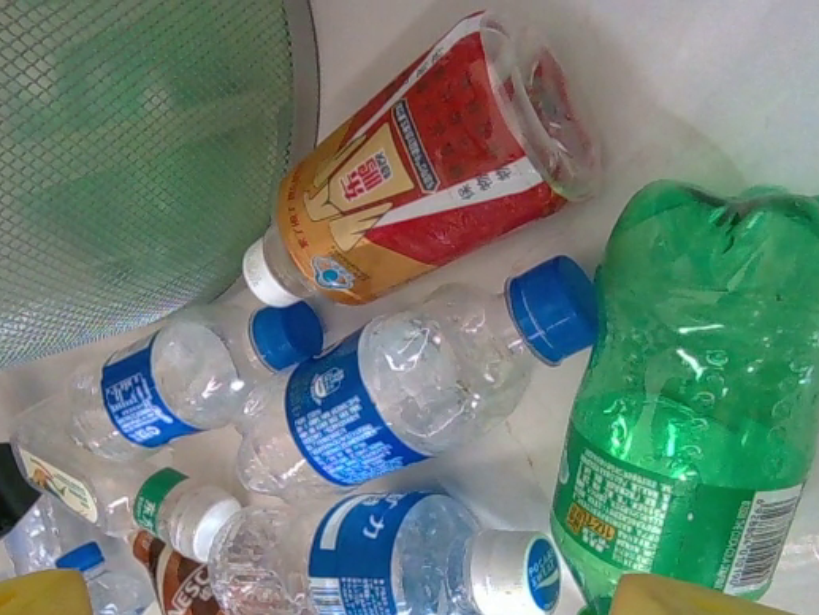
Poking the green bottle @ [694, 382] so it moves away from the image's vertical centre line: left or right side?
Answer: left
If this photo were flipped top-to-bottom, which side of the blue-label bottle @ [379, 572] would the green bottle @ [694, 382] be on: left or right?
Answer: right
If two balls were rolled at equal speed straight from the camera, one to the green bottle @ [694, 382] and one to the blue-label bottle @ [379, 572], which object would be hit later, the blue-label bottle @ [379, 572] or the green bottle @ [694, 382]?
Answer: the blue-label bottle
